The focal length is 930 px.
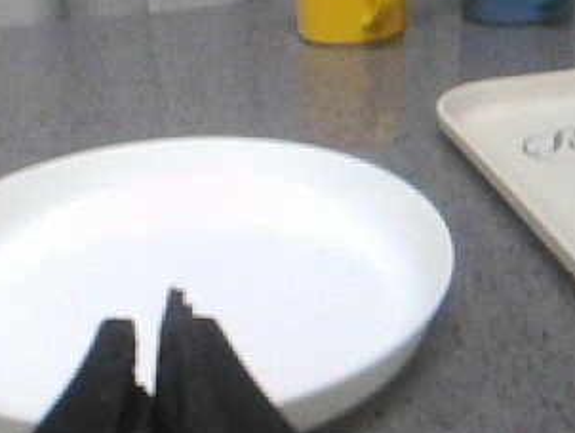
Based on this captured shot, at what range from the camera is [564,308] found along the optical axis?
11.85 inches

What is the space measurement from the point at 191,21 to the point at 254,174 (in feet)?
1.080

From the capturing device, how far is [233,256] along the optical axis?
0.341m

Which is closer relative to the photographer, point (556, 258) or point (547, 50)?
point (556, 258)

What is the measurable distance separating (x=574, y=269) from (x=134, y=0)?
1.613 ft

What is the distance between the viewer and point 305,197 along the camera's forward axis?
0.363 m

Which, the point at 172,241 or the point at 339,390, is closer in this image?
the point at 339,390

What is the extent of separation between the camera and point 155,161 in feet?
1.267

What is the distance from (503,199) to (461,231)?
0.032 m

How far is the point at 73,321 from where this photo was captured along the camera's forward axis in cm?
30.4

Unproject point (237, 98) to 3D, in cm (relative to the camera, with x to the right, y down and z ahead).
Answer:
(-2.7, -6.5, 50.9)

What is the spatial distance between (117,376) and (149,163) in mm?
288

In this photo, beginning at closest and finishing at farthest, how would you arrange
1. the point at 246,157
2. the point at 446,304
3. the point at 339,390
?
the point at 339,390, the point at 446,304, the point at 246,157

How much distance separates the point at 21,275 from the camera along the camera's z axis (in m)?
0.335

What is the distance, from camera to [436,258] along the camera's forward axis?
11.61 inches

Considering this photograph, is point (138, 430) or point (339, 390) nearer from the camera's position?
point (138, 430)

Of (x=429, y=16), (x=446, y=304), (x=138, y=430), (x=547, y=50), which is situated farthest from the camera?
(x=429, y=16)

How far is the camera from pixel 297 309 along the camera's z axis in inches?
11.93

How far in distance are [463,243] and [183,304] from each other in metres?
0.232

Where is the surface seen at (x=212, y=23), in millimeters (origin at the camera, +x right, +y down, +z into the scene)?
(-54, -139, 667)

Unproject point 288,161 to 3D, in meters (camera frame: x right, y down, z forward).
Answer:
(0.000, -0.022, 0.374)

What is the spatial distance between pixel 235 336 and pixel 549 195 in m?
0.144

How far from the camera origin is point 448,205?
372 mm
